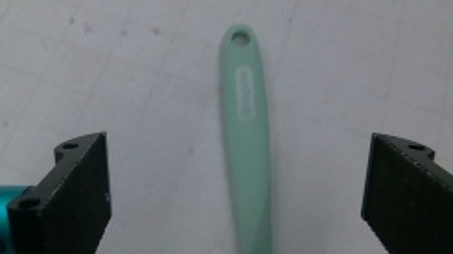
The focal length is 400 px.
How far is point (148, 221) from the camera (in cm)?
15.1
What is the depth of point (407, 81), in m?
0.172
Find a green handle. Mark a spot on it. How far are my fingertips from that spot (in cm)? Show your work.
Where the fingertips would meet: pixel (233, 166), depth ≈ 11.4 cm
Green handle: pixel (243, 92), depth ≈ 16.3 cm
Forward = object depth − fingertip depth = 16.3 − 11.4 = 4.9 cm
Right of the fingertips ≈ 0.9 cm
Down from the fingertips ≈ -2.7 cm
Straight-line distance = √(forward² + right² + down²) = √(4.9² + 0.9² + (-2.7)²) = 5.7 cm
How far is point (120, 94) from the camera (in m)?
0.170
